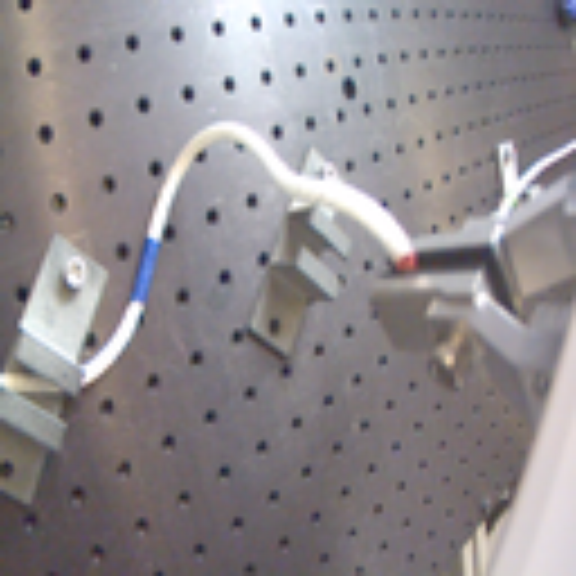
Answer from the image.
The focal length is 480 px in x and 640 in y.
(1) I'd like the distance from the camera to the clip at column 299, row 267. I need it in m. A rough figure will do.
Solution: Depth: 0.24 m.
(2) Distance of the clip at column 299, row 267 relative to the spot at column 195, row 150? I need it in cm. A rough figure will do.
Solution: The distance is about 7 cm.
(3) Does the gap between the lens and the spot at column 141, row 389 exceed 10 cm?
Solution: Yes.
